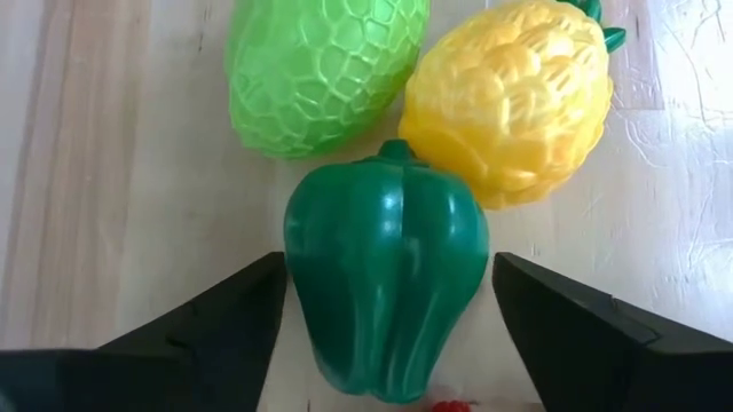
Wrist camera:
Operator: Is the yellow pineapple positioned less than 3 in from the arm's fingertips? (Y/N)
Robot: Y.
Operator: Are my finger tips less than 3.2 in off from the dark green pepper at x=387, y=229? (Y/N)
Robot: Y.
